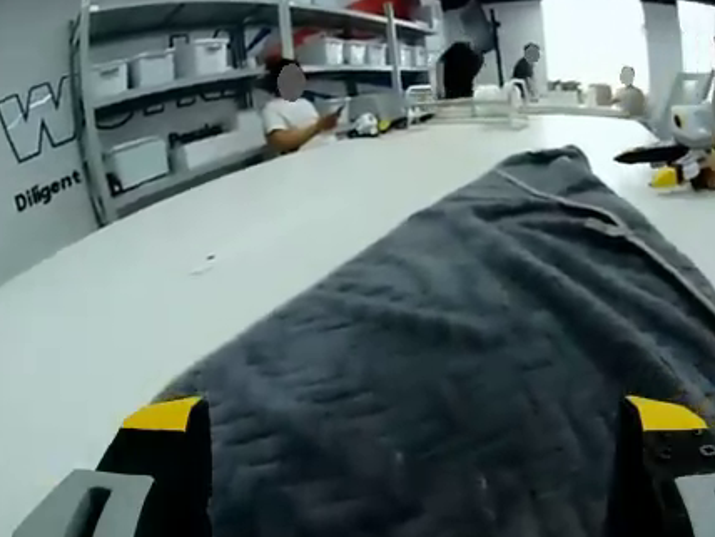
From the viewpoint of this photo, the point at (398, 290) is 25.8 cm away.
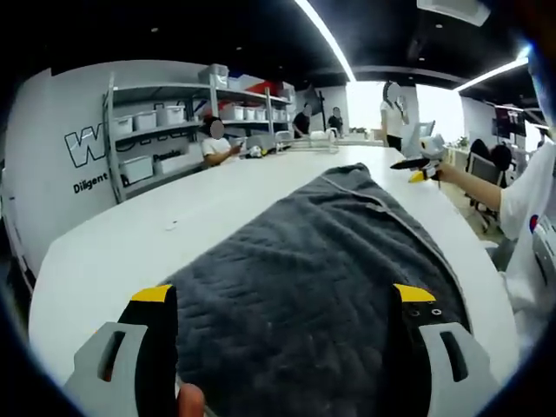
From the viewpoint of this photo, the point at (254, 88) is 387.3 cm away.
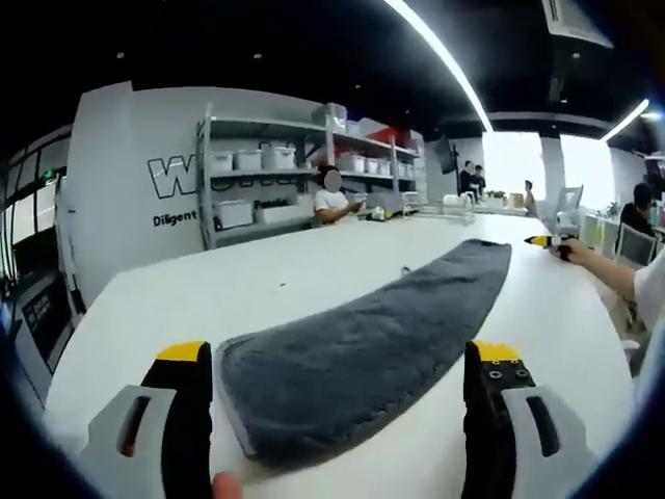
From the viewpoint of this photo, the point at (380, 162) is 339.7 cm away.
